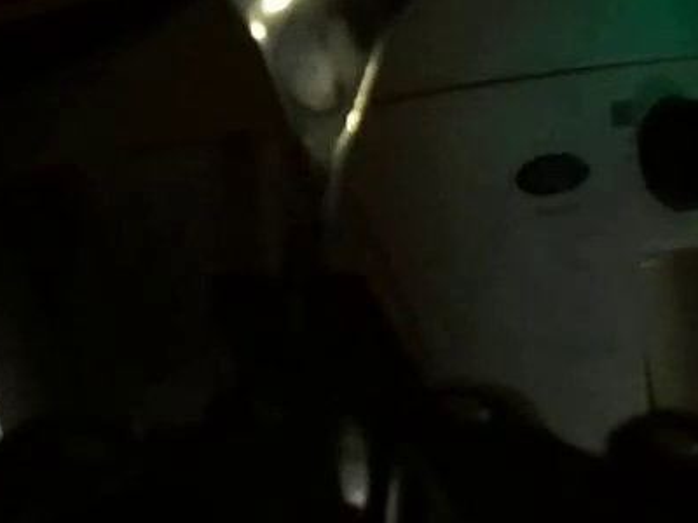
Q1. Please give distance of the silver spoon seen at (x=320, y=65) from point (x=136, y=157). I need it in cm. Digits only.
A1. 17.1

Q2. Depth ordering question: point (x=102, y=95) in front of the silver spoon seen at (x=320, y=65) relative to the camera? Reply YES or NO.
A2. NO

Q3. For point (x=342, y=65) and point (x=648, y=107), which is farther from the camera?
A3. point (x=648, y=107)

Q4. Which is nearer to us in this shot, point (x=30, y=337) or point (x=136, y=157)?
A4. point (x=136, y=157)

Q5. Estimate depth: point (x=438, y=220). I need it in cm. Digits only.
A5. 27.7

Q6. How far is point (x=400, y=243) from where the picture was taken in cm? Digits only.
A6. 27.7

